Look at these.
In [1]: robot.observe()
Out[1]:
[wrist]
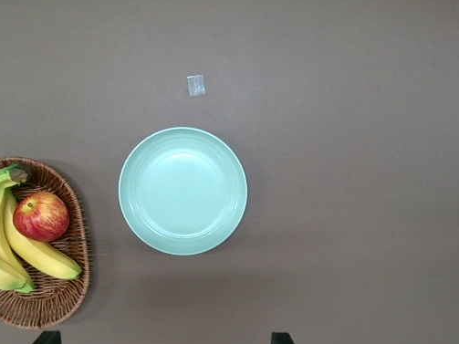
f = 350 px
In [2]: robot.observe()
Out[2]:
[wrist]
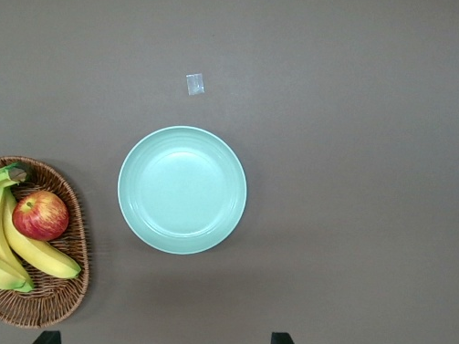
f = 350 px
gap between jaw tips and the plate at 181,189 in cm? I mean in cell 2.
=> 40.7 centimeters
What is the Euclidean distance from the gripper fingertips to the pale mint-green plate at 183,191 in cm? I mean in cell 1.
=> 40.7 centimeters
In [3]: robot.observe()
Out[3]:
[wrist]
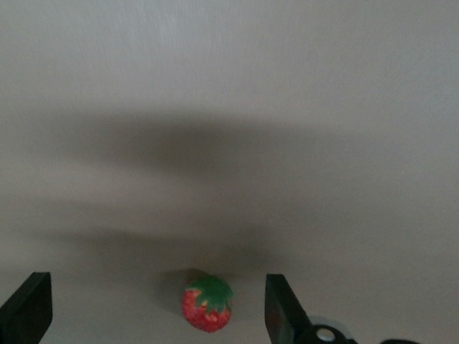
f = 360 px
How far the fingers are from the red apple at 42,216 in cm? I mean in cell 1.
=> 41.6 centimeters
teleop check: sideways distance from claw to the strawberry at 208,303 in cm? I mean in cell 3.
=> right by 2.5 centimeters
